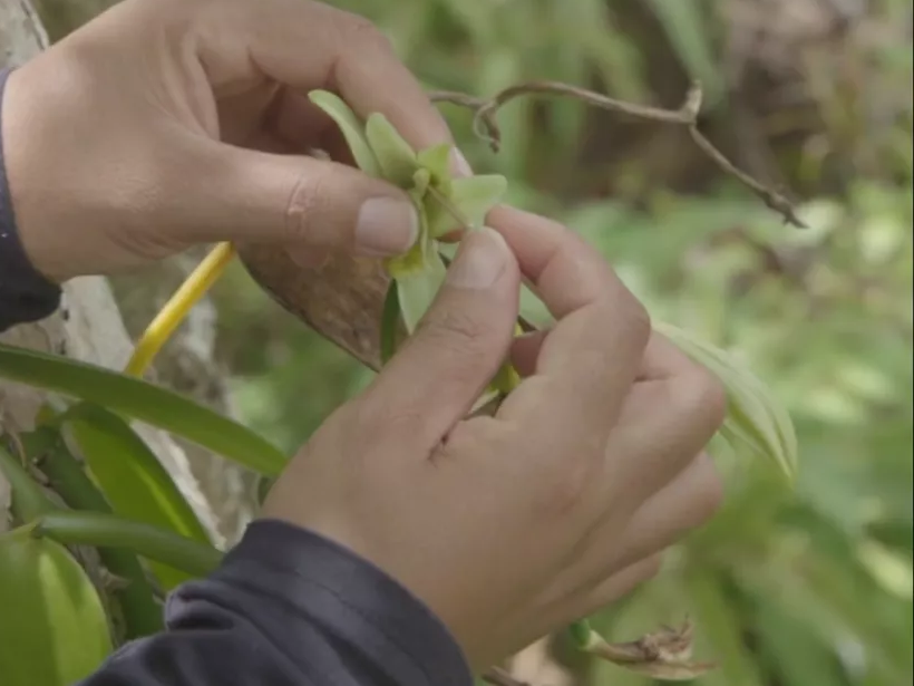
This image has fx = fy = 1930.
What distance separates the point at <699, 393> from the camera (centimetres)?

about 60.9 cm

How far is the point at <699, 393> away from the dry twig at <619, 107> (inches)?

about 4.5 in

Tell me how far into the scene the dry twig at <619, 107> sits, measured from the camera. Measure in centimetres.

about 66.9 cm

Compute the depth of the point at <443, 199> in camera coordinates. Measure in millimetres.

about 609 mm

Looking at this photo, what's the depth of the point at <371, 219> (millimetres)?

about 590 mm

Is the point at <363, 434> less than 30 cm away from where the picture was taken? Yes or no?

no

